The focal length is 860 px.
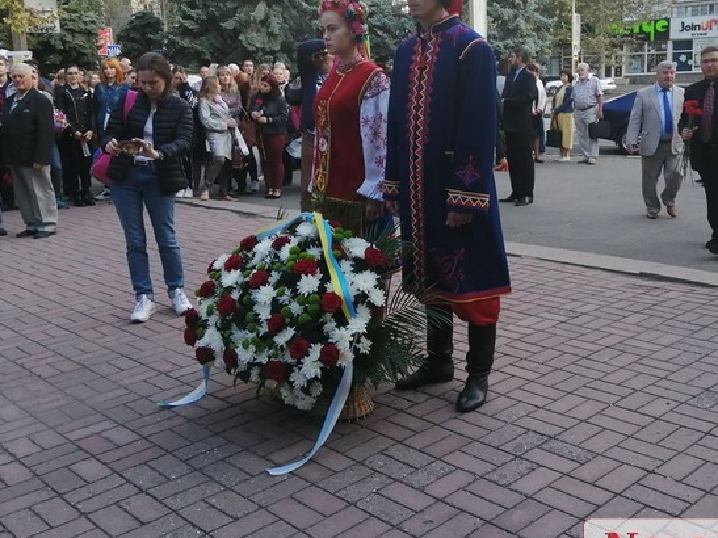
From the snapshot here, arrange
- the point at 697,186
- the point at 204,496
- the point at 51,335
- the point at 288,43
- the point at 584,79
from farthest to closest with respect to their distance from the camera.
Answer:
1. the point at 288,43
2. the point at 584,79
3. the point at 697,186
4. the point at 51,335
5. the point at 204,496

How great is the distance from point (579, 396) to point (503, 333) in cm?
117

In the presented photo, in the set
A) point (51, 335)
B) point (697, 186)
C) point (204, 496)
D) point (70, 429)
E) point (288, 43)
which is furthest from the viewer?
point (288, 43)

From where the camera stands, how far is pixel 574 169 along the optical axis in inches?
590

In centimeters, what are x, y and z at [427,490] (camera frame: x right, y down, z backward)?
(28, 89, -350)

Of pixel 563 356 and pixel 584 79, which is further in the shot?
pixel 584 79

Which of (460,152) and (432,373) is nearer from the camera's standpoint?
(460,152)

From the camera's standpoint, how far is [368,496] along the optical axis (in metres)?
3.48

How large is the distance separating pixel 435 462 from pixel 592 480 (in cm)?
67

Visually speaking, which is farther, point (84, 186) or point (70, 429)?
point (84, 186)

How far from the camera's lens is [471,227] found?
4084mm

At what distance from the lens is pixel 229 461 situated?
3.90 meters

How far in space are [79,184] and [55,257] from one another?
13.8 feet

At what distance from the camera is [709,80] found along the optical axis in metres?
7.90

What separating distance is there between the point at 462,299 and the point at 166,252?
2.85 metres

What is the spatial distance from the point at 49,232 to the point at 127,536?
7.37m

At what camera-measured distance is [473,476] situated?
3.57 m

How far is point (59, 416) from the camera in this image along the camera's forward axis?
454 centimetres

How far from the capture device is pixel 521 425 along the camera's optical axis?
13.3 ft

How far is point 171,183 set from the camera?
6.10m

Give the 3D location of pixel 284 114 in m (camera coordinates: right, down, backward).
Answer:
(-1.06, -2.19, -12.14)

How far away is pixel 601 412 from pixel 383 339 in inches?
44.7

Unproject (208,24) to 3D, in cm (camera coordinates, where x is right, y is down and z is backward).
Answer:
(-533, -867, -3033)
